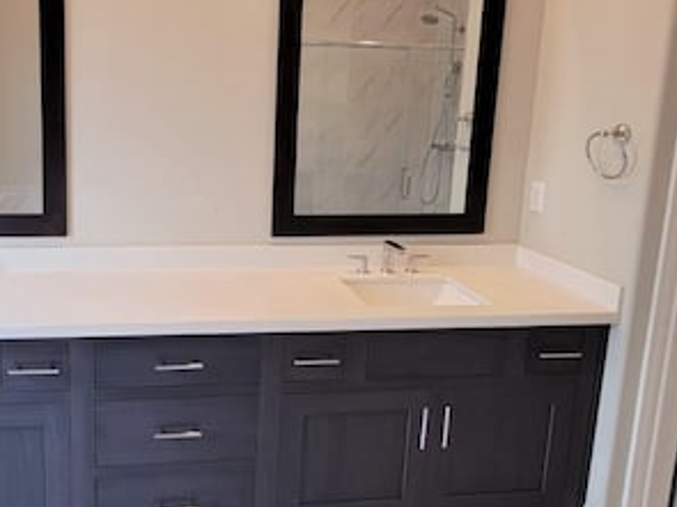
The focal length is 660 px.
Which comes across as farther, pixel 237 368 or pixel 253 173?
pixel 253 173

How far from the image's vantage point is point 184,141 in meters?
2.38

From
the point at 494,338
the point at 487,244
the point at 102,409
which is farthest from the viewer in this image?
the point at 487,244

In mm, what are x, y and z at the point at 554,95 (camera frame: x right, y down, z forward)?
(774, -609, 2648)

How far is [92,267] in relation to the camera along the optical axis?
2363 mm

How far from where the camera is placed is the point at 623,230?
237 cm

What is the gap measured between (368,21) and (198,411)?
1534mm

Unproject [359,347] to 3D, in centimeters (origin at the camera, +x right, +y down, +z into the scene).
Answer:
(4, 29, 221)

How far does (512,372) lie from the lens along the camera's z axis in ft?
7.93

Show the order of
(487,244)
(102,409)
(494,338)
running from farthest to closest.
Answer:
(487,244)
(494,338)
(102,409)

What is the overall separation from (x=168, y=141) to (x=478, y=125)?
121 cm

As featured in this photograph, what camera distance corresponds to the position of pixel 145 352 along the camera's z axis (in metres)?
2.00

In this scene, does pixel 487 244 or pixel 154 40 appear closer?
pixel 154 40

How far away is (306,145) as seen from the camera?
2.52 metres

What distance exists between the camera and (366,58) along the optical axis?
251 cm

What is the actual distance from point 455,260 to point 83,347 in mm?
1539

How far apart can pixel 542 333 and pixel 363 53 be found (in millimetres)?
1163

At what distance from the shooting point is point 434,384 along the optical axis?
2.34 metres

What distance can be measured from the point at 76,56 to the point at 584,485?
7.70ft

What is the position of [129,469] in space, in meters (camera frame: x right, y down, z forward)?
(-0.68, 0.69, 2.07)

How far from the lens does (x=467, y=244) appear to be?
9.28 feet

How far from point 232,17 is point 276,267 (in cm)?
97

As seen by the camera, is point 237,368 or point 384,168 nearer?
point 237,368
